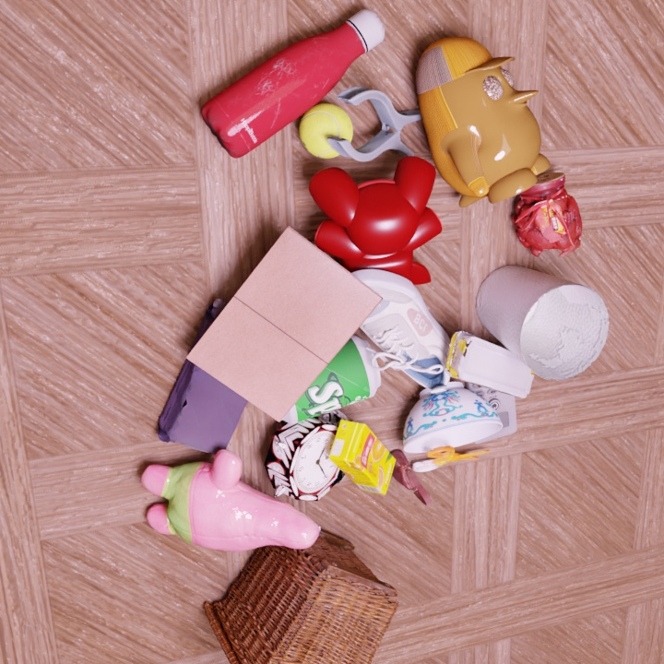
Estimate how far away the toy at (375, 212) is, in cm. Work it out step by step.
Edges: (316, 230), (441, 230)
True span across the view ≈ 15.8 cm
Apparent span = 441 - 316 = 125 px
Focal length ≈ 850 px
Distance from the camera = focal length * true span / apparent span = 850 * 15.8 / 125 = 107.4 cm
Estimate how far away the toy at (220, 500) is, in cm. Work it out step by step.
Edges: (148, 523), (309, 518)
True span across the view ≈ 21.0 cm
Apparent span = sqrt((309 - 148)^2 + (523 - 518)^2) = 161 px
Distance from the camera = focal length * true span / apparent span = 850 * 21.0 / 161 = 110.9 cm
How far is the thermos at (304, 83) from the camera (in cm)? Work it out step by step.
Edges: (216, 136), (380, 21)
True span across the view ≈ 23.7 cm
Apparent span = sqrt((380 - 216)^2 + (136 - 21)^2) = 200 px
Distance from the camera = focal length * true span / apparent span = 850 * 23.7 / 200 = 100.7 cm
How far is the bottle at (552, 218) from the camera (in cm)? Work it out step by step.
Edges: (561, 172), (561, 255)
True span across the view ≈ 11.5 cm
Apparent span = 255 - 172 = 83 px
Distance from the camera = focal length * true span / apparent span = 850 * 11.5 / 83 = 117.8 cm
